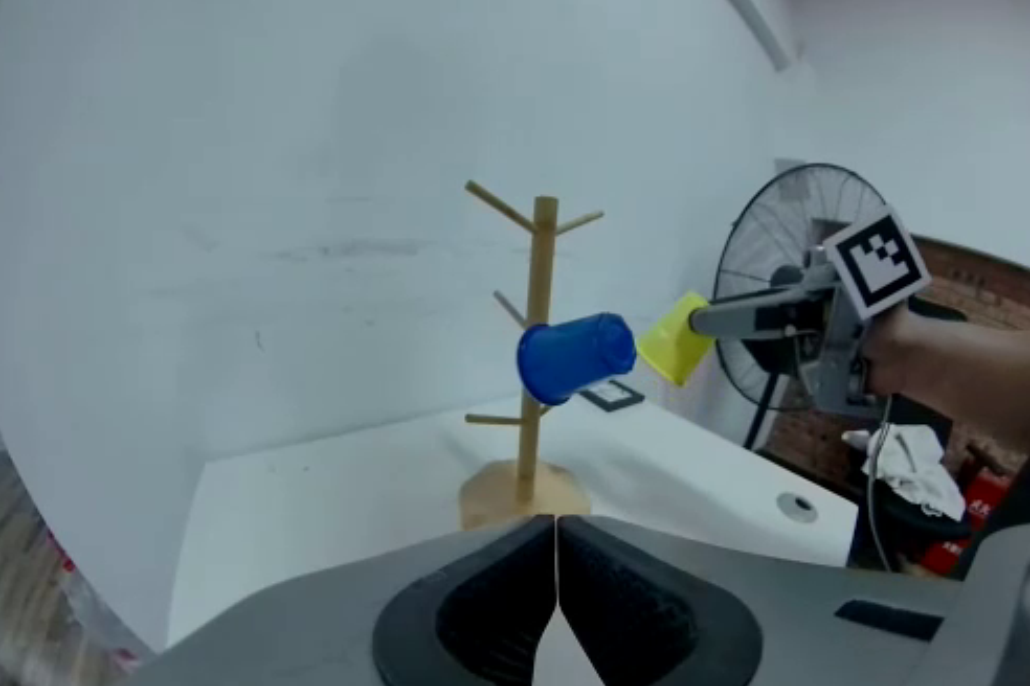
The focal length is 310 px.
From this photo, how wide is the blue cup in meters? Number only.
0.049
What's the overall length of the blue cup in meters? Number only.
0.092
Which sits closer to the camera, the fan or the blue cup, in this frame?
blue cup
